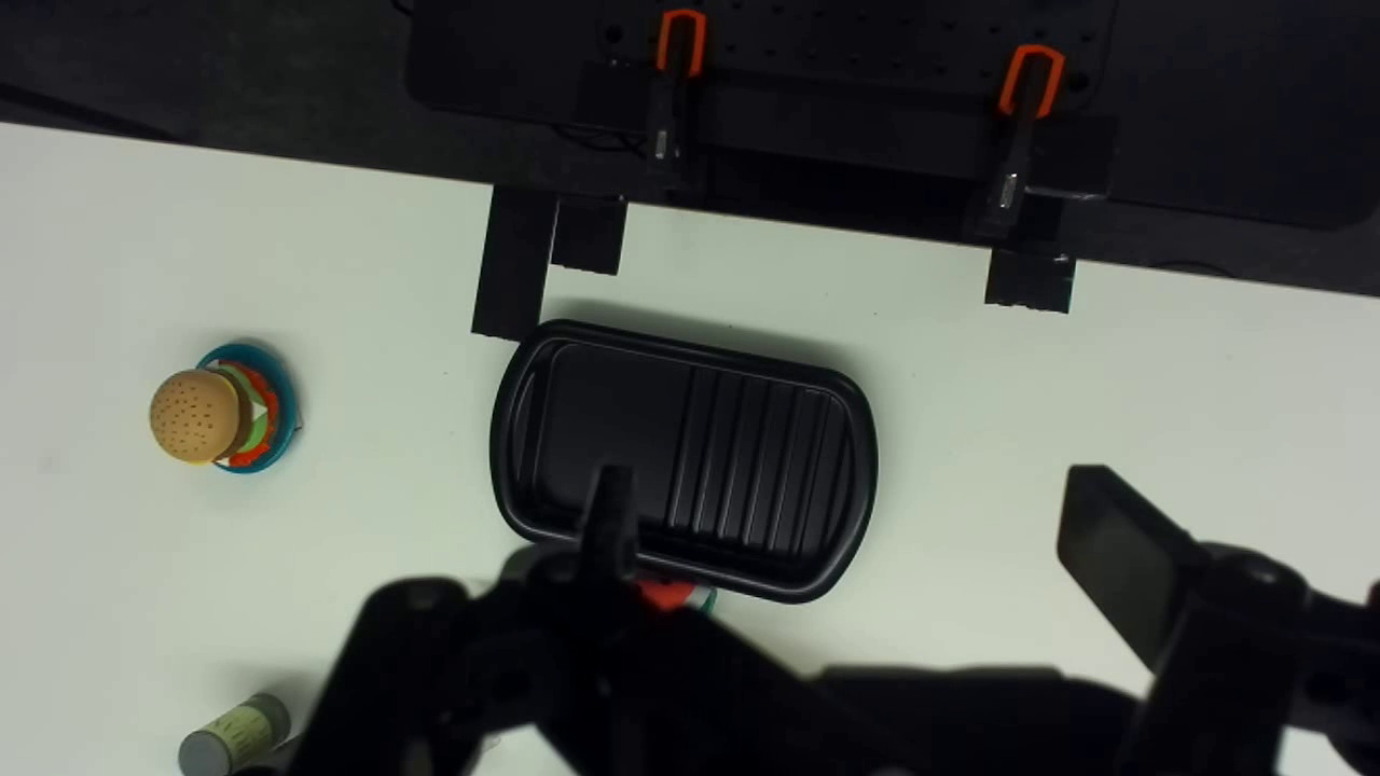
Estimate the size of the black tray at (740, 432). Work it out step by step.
Actual size ≈ 25.7 cm
Edge pixels: (492, 423), (872, 499)
Apparent size = √((872 − 492)² + (499 − 423)²) = 388 px
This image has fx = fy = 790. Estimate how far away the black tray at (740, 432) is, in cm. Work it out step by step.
Depth = focal length × actual size ÷ apparent size = 790 × 25.7 ÷ 388 = 52.3 cm
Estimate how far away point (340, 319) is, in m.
0.594
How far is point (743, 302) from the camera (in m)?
0.533
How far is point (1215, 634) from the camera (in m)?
0.094
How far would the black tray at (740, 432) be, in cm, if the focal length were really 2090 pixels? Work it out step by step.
Depth = focal length × actual size ÷ apparent size = 2090 × 25.7 ÷ 388 = 138.4 cm
